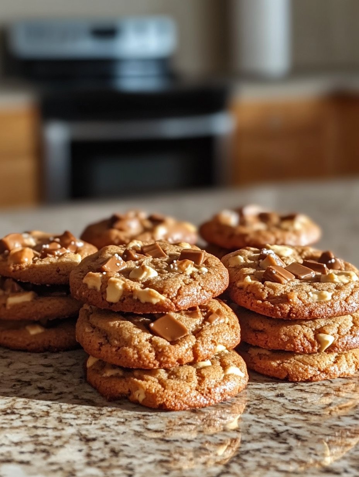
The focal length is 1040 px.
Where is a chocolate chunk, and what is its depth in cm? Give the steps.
Pixel: (168, 328)
Opposite edges: (149, 323), (188, 333)
Size in pixels = √((188 - 149)² + (333 - 323)²) = 40 px
True size ≈ 2.0 cm
Distance = focal length × true size / size in pixels = 1040 × 2.0 / 40 = 52.0 cm
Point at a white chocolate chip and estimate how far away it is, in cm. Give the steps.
Pixel: (339, 277)
Opposite edges: (320, 278), (357, 277)
Size in pixels = √((357 - 320)² + (278 - 277)²) = 37 px
True size ≈ 2.0 cm
Distance = focal length × true size / size in pixels = 1040 × 2.0 / 37 = 56.2 cm
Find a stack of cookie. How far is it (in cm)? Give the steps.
Pixel: (157, 326)
Opposite edges: (94, 254), (223, 399)
Size in pixels = √((223 - 94)² + (399 - 254)²) = 194 px
True size ≈ 10.0 cm
Distance = focal length × true size / size in pixels = 1040 × 10.0 / 194 = 53.6 cm
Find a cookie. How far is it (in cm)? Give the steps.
Pixel: (158, 335)
Opposite edges: (77, 338), (239, 332)
Size in pixels = √((239 - 77)² + (338 - 332)²) = 162 px
True size ≈ 8.3 cm
Distance = focal length × true size / size in pixels = 1040 × 8.3 / 162 = 53.3 cm
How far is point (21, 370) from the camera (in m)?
0.584
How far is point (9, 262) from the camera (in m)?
0.597
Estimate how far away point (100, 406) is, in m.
0.536
